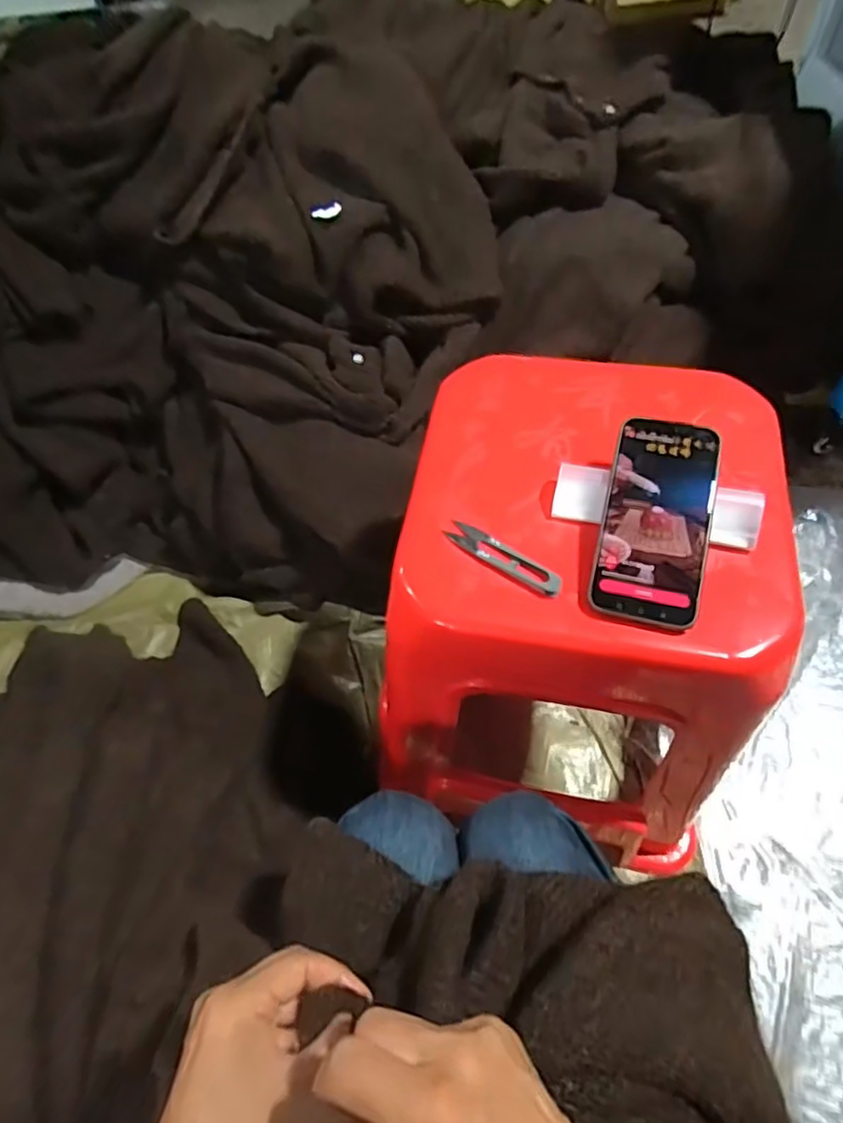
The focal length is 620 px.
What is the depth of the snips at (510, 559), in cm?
48.2
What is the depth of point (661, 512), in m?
0.456
